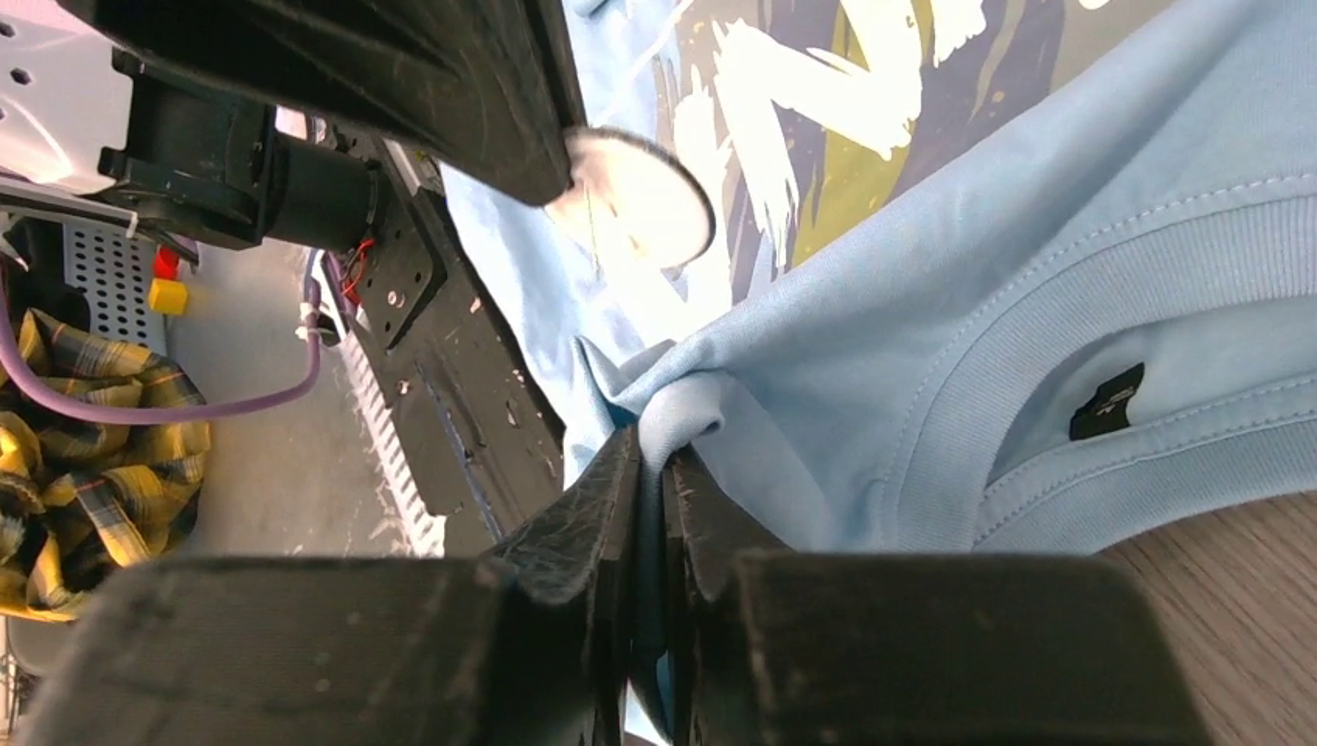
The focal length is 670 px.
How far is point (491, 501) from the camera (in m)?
0.338
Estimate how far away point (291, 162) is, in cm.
38.3
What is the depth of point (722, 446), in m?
0.135
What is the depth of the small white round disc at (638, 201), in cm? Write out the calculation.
Real size ≈ 3.1 cm
Edges: (574, 182), (715, 224)
Size in pixels = √((715 − 574)² + (224 − 182)²) = 147 px
Distance = focal length × real size ÷ size in pixels = 670 × 3.1 ÷ 147 = 14.1 cm
